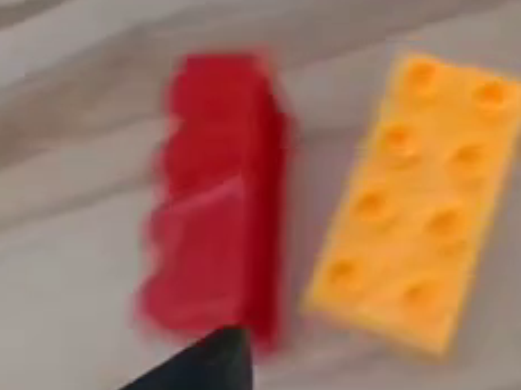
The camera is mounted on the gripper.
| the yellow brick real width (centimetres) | 3.3 |
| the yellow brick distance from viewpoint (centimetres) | 16.3 |
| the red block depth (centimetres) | 16.3 |
